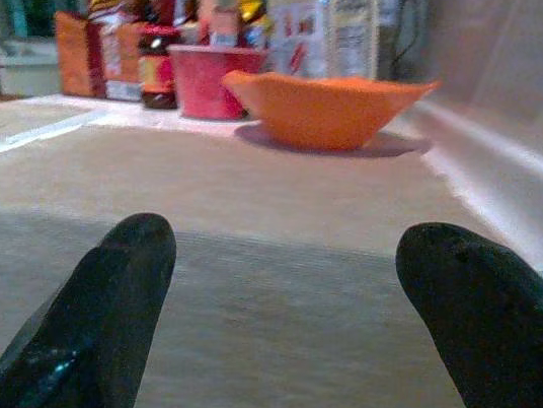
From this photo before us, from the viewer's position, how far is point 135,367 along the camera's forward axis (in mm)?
72

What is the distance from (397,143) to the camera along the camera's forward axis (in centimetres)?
40.7

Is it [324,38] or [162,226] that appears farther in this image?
[324,38]

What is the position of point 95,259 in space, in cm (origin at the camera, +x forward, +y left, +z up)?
(7.3, 3.2, -1.0)

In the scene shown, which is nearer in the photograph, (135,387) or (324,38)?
(135,387)

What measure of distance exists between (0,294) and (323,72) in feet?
1.293

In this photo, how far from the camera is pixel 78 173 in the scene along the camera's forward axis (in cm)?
27.1

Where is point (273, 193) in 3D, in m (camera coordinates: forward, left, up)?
(0.252, -0.001, 0.006)

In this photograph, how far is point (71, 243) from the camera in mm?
209

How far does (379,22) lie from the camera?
1.745 ft

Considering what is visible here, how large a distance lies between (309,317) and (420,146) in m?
0.254

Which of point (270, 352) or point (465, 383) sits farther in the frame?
point (270, 352)

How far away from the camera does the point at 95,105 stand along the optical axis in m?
0.591

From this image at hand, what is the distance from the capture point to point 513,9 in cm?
28.0

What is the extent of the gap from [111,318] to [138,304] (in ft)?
0.042

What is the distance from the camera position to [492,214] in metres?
0.229

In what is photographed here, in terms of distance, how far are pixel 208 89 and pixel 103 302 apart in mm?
449

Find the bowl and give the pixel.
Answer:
(324,108)
